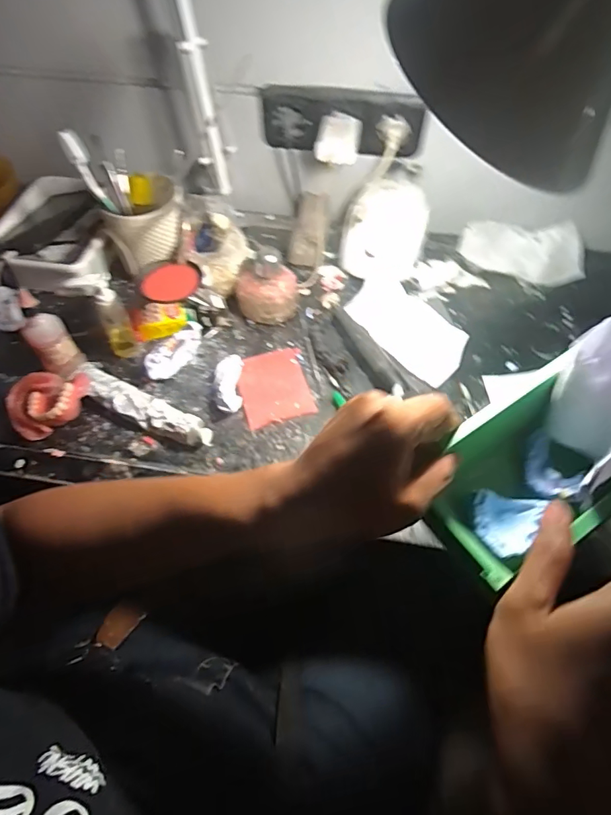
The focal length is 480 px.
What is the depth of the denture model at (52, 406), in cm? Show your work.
Endpoints: (5, 406), (81, 406)
Actual size ≈ 8.3 cm
Size in the image = 81 − 5 = 76 px
Depth = focal length × actual size / size in the image = 480 × 8.3 / 76 = 52.4 cm
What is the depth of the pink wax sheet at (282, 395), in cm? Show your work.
Endpoints: (243, 411), (311, 391)
Actual size ≈ 8.4 cm
Size in the image = √((311 − 243)² + (411 − 391)²) = 71 px
Depth = focal length × actual size / size in the image = 480 × 8.4 / 71 = 56.8 cm
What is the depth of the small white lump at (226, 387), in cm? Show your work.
Endpoints: (229, 355), (227, 414)
Actual size ≈ 6.7 cm
Size in the image = √((229 − 227)² + (414 − 355)²) = 59 px
Depth = focal length × actual size / size in the image = 480 × 6.7 / 59 = 54.5 cm
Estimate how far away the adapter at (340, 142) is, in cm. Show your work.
Endpoints: (336, 111), (336, 166)
Actual size ≈ 7.3 cm
Size in the image = 166 − 111 = 55 px
Depth = focal length × actual size / size in the image = 480 × 7.3 / 55 = 63.7 cm
